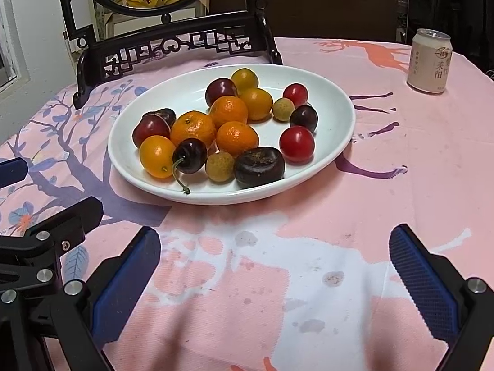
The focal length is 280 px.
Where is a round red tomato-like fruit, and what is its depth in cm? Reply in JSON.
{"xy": [296, 142], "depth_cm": 23.4}
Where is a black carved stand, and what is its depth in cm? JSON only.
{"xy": [234, 32], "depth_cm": 48.9}
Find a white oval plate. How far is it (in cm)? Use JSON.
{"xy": [181, 93], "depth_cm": 35.0}
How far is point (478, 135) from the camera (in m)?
0.271
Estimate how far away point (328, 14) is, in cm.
104.3
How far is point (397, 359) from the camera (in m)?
0.112
